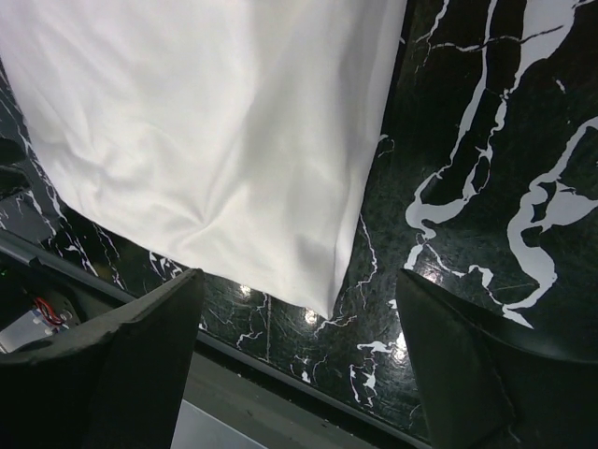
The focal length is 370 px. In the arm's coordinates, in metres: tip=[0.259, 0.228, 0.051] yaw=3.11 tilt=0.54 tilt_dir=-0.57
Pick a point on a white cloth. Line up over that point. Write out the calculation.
White cloth: pixel (208, 128)
Spot straight below the gripper: (326, 239)
Error right in the image ≈ -0.055 m
Error up in the image ≈ 0.045 m
Image right, in the arm's axes = (cos(yaw), sin(yaw)) = (cos(3.11), sin(3.11)) = (-1.000, 0.032)
Image up, in the arm's axes = (-sin(yaw), cos(yaw)) = (-0.032, -1.000)
Move = error right × image right + error up × image up = -0.055 × (-1.000, 0.032) + 0.045 × (-0.032, -1.000) = (0.054, -0.047) m
New position = tip + move = (0.259, 0.228) + (0.054, -0.047) = (0.313, 0.181) m
Length of the move = √(0.054² + (-0.047)²) = 0.072 m
Lined up before the move (within 0.02 m)? 0.072 ≥ 0.02, so no
